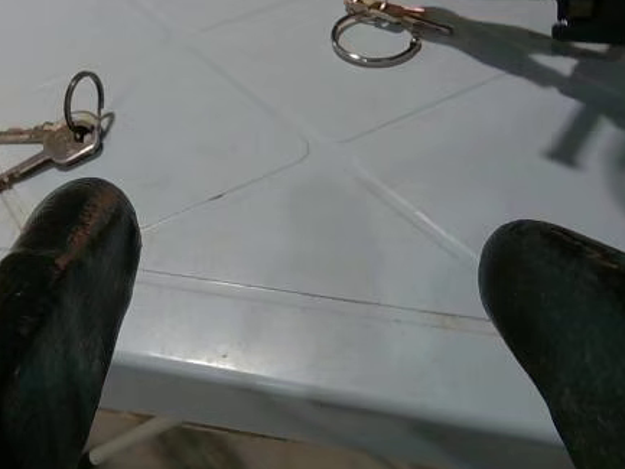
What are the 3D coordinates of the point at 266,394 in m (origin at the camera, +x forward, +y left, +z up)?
(0.174, 0.014, -0.047)

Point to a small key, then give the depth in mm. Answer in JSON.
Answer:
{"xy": [386, 9], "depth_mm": 290}

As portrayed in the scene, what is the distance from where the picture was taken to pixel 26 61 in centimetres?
27.8

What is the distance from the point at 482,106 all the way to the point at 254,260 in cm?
11.9

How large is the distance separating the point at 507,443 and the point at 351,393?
0.145 ft

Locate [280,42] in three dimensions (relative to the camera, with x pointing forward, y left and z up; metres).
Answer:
(0.280, 0.016, 0.094)

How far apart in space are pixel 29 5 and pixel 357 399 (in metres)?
0.28

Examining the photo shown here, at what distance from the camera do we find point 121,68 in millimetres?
271

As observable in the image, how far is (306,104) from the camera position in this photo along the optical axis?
0.25 m

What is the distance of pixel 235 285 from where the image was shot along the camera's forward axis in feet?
0.64

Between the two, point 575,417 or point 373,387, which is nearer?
point 575,417

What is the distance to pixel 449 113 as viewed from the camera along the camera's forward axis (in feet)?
0.80

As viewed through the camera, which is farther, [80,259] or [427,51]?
[427,51]

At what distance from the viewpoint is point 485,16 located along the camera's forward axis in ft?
0.94

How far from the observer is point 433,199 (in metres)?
0.21

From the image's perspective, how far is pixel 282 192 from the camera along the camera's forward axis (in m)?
0.22

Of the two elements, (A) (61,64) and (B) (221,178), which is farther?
(A) (61,64)

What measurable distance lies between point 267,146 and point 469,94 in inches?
3.53

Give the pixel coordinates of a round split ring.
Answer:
[374, 38]
